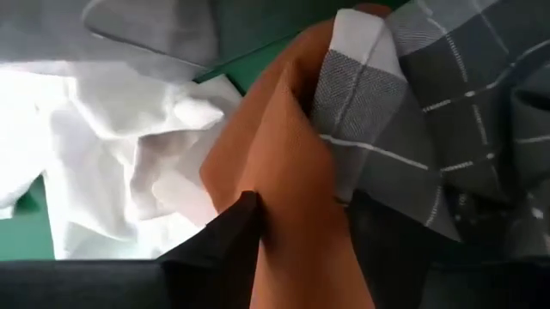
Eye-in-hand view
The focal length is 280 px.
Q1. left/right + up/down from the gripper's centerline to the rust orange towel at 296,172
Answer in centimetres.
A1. 0.3 cm to the left and 1.7 cm up

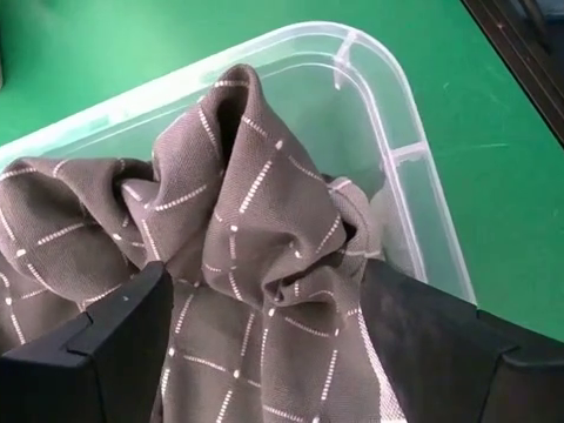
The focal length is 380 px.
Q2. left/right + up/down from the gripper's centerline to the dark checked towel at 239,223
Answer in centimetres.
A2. 0.7 cm to the left and 0.8 cm up

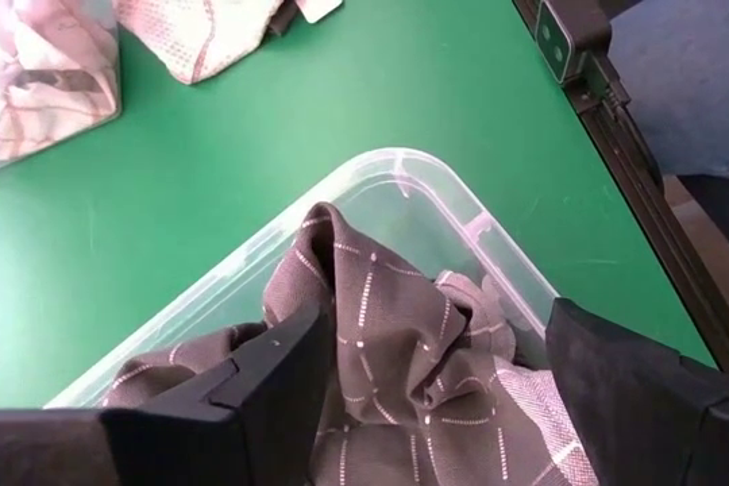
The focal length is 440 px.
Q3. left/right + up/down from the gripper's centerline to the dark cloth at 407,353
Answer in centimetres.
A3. 0.6 cm to the left and 4.0 cm down

